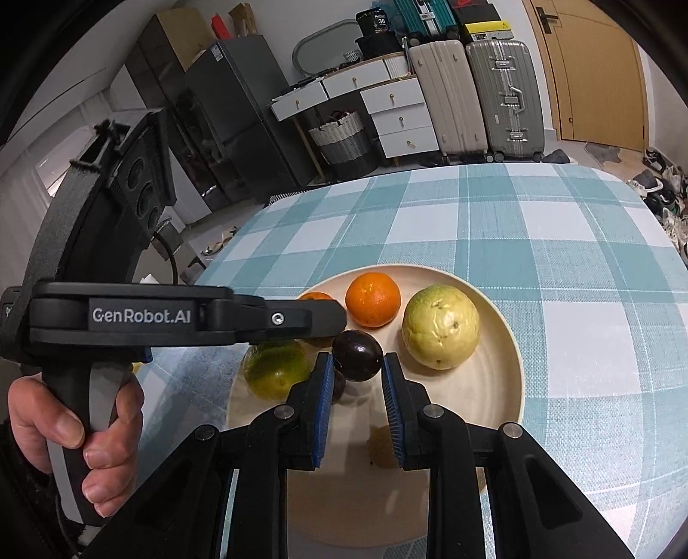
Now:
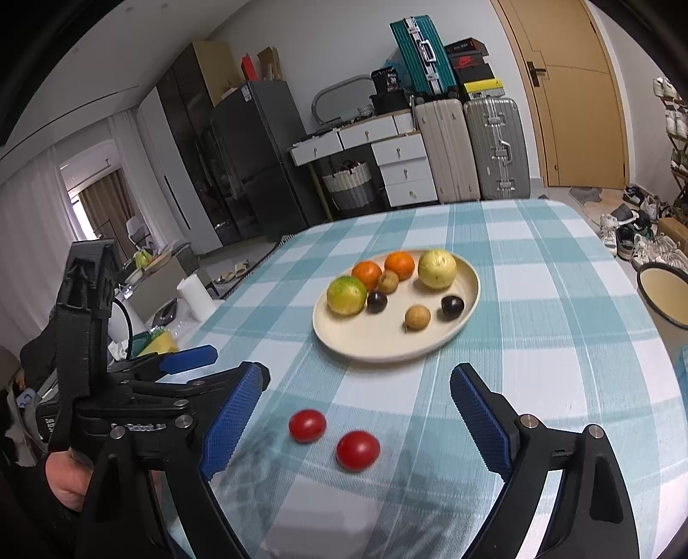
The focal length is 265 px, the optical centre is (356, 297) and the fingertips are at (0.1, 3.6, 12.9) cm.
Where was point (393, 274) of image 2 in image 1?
[358, 323]
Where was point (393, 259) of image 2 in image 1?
[358, 293]
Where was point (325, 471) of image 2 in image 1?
out of view
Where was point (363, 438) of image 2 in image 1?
out of view
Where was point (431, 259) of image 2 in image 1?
[428, 325]
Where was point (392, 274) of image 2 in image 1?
[356, 322]
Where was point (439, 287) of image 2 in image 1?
[443, 370]
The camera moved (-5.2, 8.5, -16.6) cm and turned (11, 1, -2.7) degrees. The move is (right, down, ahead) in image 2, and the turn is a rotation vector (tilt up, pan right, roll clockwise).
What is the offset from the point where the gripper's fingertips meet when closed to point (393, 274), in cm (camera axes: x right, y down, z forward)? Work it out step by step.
Match in image 1: (358, 323)
Lens distortion: small
Without the rotation = (358, 323) rotated by (-11, -1, 2.7) degrees = (351, 376)
Shift in y = 376 − 274 = 102 px
Pixels from centre = 376 − 297 = 79 px
Depth = (focal length × move down − pixels from centre × move ahead) / shift = (265 × 8.5 − 79 × (-16.6)) / 102 = (2252.5 − (-1311.4)) / 102 = 3563.9 / 102 = 34.9 cm
Right of the camera = (x − centre x) × depth / focal length = (393 − 356) × 34.9 / 265 = 4.9 cm
Down from the camera = (y − centre y) × depth / focal length = (274 − 297) × 34.9 / 265 = -3.0 cm
From the fingertips = (right, down, depth) − fingertips = (4.9, -3.0, 34.9) − (0.1, 3.6, 12.9) = (4.8, -6.6, 22.0) cm
Would the fingertips close on that exact spot? no
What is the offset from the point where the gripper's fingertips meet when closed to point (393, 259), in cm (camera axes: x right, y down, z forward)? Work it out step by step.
Match in image 1: (358, 293)
Lens distortion: small
Without the rotation = (358, 293) rotated by (-11, -1, 2.7) degrees = (352, 344)
Shift in y = 344 − 259 = 85 px
Pixels from centre = 344 − 297 = 47 px
Depth = (focal length × move down − pixels from centre × move ahead) / shift = (265 × 8.5 − 47 × (-16.6)) / 85 = (2252.5 − (-780.2)) / 85 = 3032.7 / 85 = 35.7 cm
Right of the camera = (x − centre x) × depth / focal length = (393 − 356) × 35.7 / 265 = 5.0 cm
Down from the camera = (y − centre y) × depth / focal length = (259 − 297) × 35.7 / 265 = -5.1 cm
From the fingertips = (right, down, depth) − fingertips = (5.0, -5.1, 35.7) − (0.1, 3.6, 12.9) = (4.9, -8.7, 22.8) cm
Would the fingertips close on that exact spot? no
